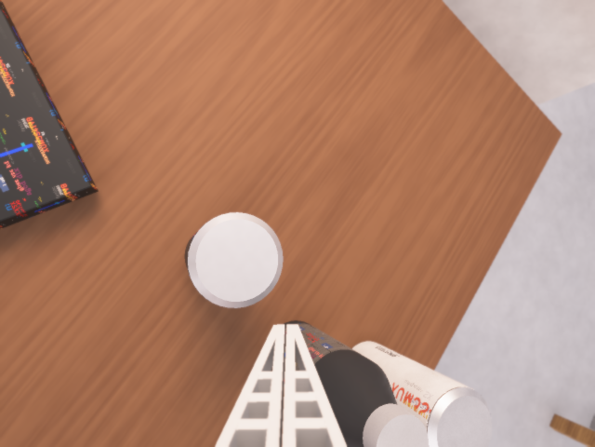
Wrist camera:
**Question:** Range to point (20, 348)?
**Answer:** around 273 mm

**Question:** From the camera, how far is the can seen at (234, 260)?
**Answer:** around 195 mm

**Question:** So how far away from us is the bottle seen at (359, 395) in this picture?
**Answer:** around 199 mm

**Question:** If I'm looking through this camera, how far away is point (587, 235)?
**Answer:** around 1526 mm

**Question:** Report the depth value at point (324, 387).
**Answer:** around 214 mm

